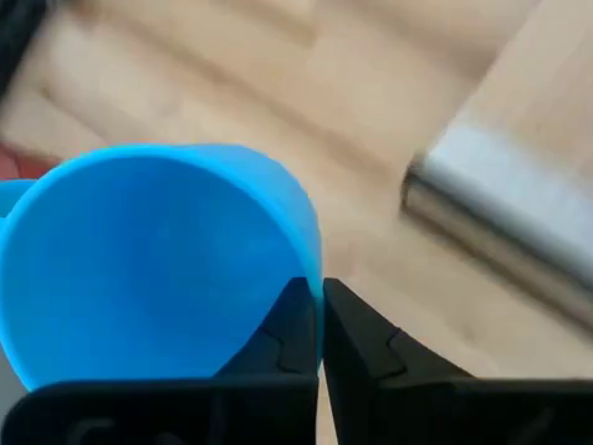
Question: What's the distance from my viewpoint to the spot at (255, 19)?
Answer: Its depth is about 43.0 cm.

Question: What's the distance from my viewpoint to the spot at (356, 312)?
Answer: Its depth is about 8.4 cm.

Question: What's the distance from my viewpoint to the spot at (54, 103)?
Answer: Its depth is about 49.2 cm.

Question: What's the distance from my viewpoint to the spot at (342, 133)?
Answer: Its depth is about 40.7 cm.

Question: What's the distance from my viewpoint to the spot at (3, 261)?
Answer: Its depth is about 10.1 cm.

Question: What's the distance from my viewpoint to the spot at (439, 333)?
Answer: Its depth is about 37.0 cm.

